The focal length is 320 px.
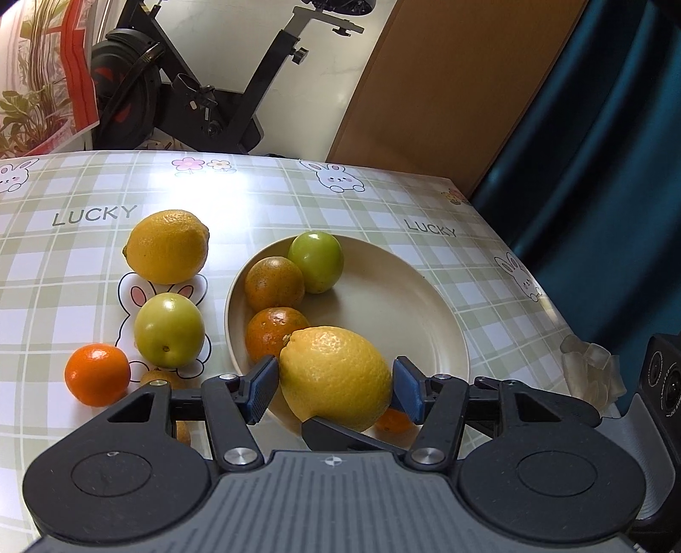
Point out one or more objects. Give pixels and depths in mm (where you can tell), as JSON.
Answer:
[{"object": "beige plate", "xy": [404, 306], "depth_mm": 283}, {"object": "held lemon", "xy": [336, 374], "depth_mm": 136}, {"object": "green plum", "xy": [316, 261], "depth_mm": 236}, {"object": "small brown fruit", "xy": [159, 377]}, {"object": "small orange", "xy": [393, 420], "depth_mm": 187}, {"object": "pale green fruit", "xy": [169, 331], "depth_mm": 159}]

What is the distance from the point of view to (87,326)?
0.172 metres

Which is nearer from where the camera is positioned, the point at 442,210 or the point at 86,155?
the point at 86,155

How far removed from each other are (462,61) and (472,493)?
2.009ft

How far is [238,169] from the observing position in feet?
1.168

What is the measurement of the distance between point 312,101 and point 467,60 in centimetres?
75.1

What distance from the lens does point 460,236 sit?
43.0 cm

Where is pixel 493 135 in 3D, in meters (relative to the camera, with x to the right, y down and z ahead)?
(0.310, -0.298, 0.515)

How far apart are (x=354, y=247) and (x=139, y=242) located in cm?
18.2

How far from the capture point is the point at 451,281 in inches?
13.65

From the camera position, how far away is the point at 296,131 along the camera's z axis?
1.127 m

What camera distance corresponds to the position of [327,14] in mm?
611

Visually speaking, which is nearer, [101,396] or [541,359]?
[101,396]

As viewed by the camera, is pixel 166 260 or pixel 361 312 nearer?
pixel 166 260

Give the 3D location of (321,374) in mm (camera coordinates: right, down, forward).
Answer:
(-6, 38, 136)

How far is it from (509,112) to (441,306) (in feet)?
1.531

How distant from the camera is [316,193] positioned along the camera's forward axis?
0.373 m

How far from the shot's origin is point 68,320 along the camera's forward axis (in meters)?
0.167
